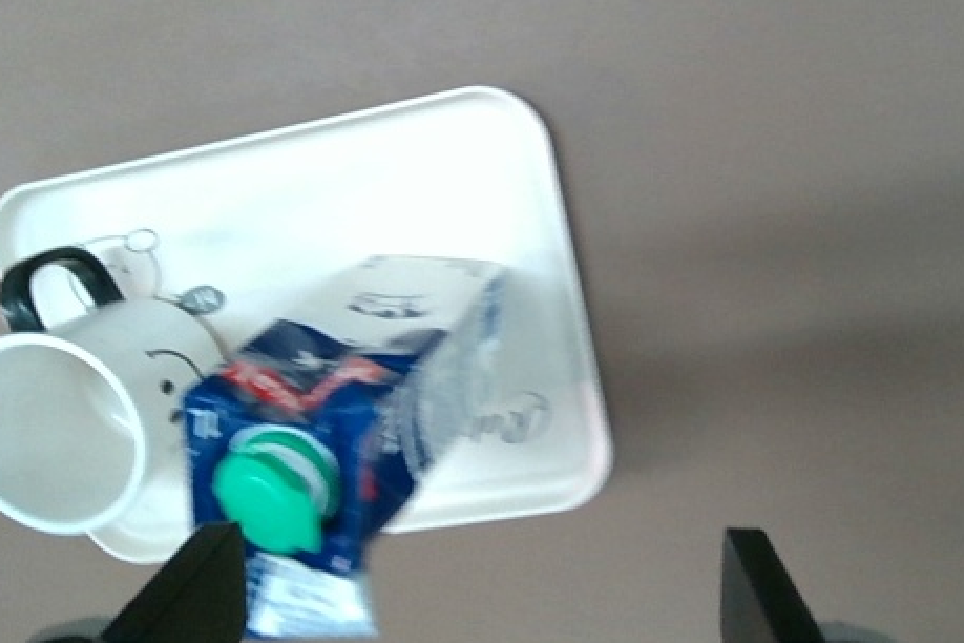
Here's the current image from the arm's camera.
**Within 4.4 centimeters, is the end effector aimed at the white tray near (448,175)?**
no

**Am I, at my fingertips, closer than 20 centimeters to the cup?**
no

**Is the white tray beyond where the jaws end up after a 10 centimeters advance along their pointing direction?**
yes

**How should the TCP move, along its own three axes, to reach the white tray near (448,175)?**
3.4 centimeters left; 7.0 centimeters up; 24.3 centimeters forward

